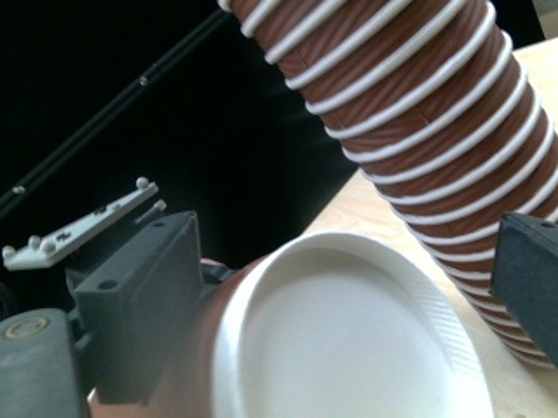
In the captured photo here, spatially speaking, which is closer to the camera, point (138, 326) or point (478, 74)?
point (138, 326)

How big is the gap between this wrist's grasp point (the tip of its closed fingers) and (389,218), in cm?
36.1

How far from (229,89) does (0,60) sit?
1.968 feet

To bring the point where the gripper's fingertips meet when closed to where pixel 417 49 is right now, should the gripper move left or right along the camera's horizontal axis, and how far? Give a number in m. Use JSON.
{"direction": "right", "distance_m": 0.032}

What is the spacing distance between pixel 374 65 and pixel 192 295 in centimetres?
10.3

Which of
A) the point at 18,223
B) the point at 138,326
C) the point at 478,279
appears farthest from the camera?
the point at 18,223

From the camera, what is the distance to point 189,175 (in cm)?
123.8

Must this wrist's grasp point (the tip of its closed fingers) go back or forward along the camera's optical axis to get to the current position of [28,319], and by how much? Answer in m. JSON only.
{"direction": "back", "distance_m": 0.043}

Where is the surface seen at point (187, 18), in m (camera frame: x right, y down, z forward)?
(-0.282, -0.596, 1.205)

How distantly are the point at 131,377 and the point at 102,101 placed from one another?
122.8cm

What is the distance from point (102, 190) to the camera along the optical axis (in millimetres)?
1161

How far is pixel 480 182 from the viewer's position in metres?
0.15

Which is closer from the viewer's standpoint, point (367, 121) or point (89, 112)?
point (367, 121)

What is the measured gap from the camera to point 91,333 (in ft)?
0.22

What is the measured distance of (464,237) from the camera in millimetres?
168

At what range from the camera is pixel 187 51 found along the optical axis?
1210 millimetres

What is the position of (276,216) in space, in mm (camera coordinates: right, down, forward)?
(-6, 28, 1350)

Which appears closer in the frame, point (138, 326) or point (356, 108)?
point (138, 326)

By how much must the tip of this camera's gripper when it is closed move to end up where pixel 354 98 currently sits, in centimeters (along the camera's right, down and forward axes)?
(1.2, -5.0, 3.7)

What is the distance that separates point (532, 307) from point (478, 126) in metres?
0.09

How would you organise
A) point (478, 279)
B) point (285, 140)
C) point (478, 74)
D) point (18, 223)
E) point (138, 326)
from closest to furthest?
point (138, 326) → point (478, 74) → point (478, 279) → point (18, 223) → point (285, 140)

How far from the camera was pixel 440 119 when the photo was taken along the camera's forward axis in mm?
143

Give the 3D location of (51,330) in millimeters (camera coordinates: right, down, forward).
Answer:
(-37, 20, 65)

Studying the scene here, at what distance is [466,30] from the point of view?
13.6cm

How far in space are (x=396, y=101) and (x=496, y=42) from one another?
0.05 metres

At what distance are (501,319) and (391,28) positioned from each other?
161 millimetres

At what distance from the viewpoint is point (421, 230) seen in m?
0.18
